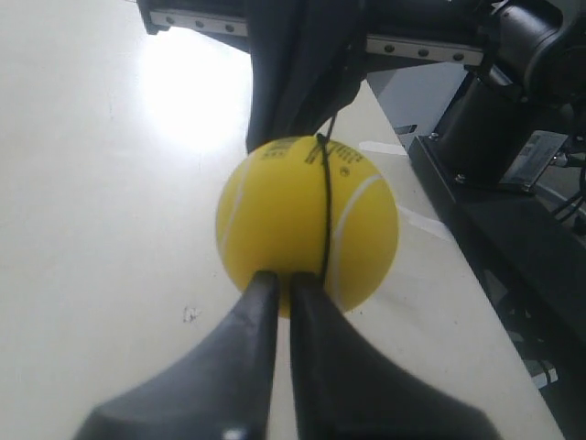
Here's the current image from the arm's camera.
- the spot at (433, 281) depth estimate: 34.8 cm
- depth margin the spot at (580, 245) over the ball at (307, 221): 28.1 cm
